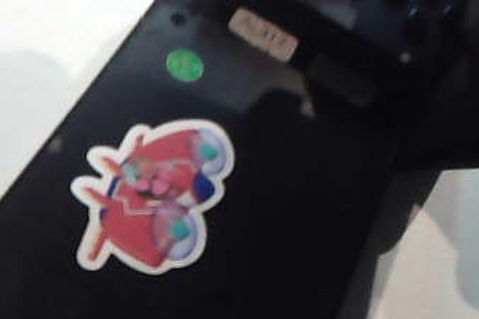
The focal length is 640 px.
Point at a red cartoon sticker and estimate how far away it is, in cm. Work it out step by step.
Location: (152, 196)
Opposite edges: (74, 197), (221, 197)
Size in pixels = 221 - 74 = 147 px
True size ≈ 3.6 cm
Depth = focal length * true size / size in pixels = 640 * 3.6 / 147 = 15.7 cm
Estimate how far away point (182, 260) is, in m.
0.145
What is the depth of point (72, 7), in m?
0.203
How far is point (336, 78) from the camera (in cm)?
17.9
